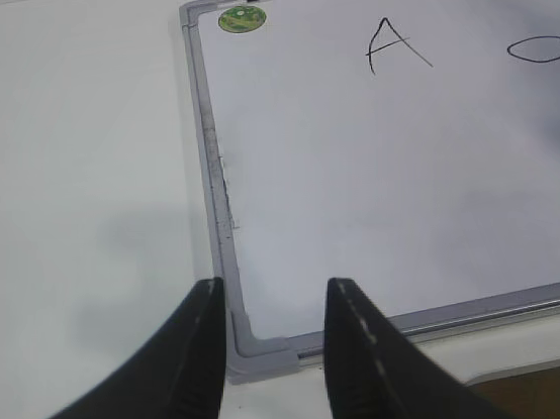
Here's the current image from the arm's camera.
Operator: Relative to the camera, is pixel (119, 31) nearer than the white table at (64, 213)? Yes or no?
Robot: no
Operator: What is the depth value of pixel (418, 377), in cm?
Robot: 7.9 cm
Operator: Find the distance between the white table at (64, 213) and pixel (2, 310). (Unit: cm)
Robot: 8.6 cm
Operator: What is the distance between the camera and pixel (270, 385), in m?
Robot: 0.295 m
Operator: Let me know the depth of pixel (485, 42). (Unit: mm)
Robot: 481 mm
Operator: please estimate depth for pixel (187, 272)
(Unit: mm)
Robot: 349 mm
